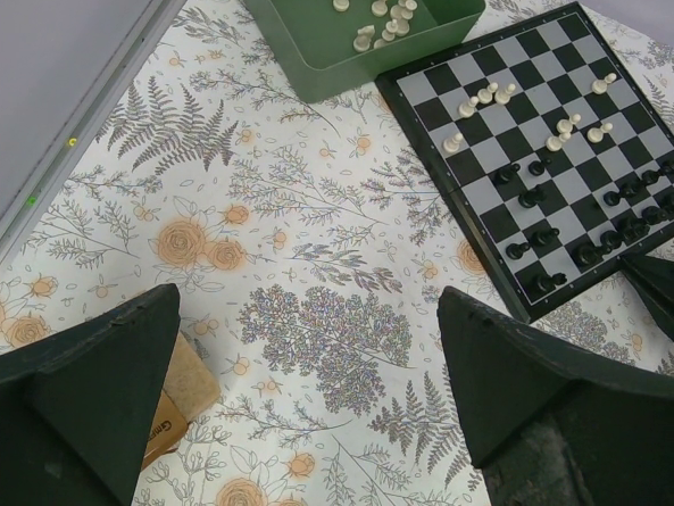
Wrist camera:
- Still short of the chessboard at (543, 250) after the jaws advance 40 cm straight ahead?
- No.
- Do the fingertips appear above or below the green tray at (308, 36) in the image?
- Below.
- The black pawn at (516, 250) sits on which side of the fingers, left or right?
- Right.
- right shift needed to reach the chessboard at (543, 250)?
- Yes.
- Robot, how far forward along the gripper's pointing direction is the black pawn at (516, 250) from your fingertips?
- 18.0 cm.
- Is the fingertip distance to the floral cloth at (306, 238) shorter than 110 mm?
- No.
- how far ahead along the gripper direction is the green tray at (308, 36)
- 38.6 cm.
